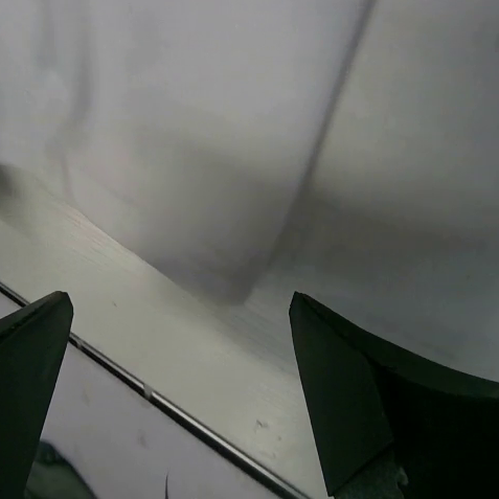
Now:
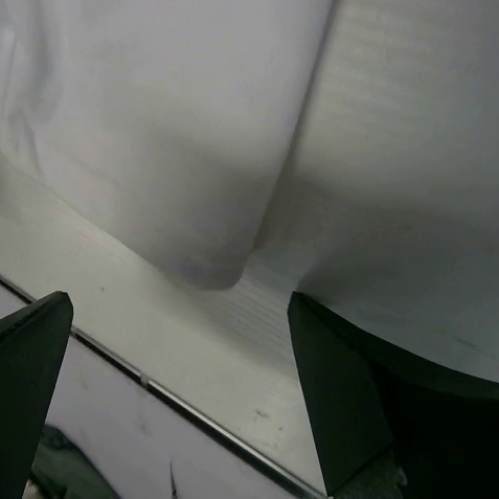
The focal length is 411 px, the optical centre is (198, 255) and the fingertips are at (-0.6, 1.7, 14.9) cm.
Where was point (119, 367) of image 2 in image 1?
[123, 379]
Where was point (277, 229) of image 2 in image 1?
[288, 251]
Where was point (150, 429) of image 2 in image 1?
[148, 442]
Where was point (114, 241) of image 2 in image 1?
[132, 257]
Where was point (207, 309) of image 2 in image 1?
[215, 323]
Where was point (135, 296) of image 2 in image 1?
[146, 310]
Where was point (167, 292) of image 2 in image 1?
[178, 307]
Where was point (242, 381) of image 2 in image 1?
[244, 392]
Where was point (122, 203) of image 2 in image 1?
[145, 222]
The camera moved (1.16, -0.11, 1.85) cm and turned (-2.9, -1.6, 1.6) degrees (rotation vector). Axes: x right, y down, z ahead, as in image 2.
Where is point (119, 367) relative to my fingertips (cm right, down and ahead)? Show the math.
Same point in image 1: (123, 379)
Lens distortion: small
Without the rotation = (123, 379) rotated by (2.9, 1.6, -1.6) degrees = (139, 358)
Parallax in x = 139 - 119 = 20 px
Pixels from centre = 139 - 198 = -59 px
Depth = (focal length * move right - pixels from centre * move ahead) / parallax = (411 * 1.16 - (-59) * 1.85) / 20 = (476.76 - (-109.15)) / 20 = 585.91 / 20 = 29.3 cm
Right of the camera = (x - centre x) * depth / focal length = (119 - 198) * 29.3 / 411 = -5.6 cm
Down from the camera = (y - centre y) * depth / focal length = (367 - 255) * 29.3 / 411 = 8.0 cm
From the fingertips = (right, down, depth) - fingertips = (-5.6, 8.0, 29.3) - (-0.6, 1.7, 14.9) = (-5.0, 6.3, 14.4) cm
Between the fingers? no
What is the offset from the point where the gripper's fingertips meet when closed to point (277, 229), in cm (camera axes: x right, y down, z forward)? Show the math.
Same point in image 1: (288, 251)
Lens distortion: small
Without the rotation = (288, 251) rotated by (2.9, 1.6, -1.6) degrees = (300, 227)
Parallax in x = 300 - 277 = 23 px
Pixels from centre = 300 - 198 = 102 px
Depth = (focal length * move right - pixels from centre * move ahead) / parallax = (411 * 1.16 - 102 * 1.85) / 23 = (476.76 - 188.7) / 23 = 288.06 / 23 = 12.5 cm
Right of the camera = (x - centre x) * depth / focal length = (277 - 198) * 12.5 / 411 = 2.4 cm
Down from the camera = (y - centre y) * depth / focal length = (229 - 255) * 12.5 / 411 = -0.8 cm
From the fingertips = (right, down, depth) - fingertips = (2.4, -0.8, 12.5) - (-0.6, 1.7, 14.9) = (3.0, -2.5, -2.4) cm
Between the fingers? no
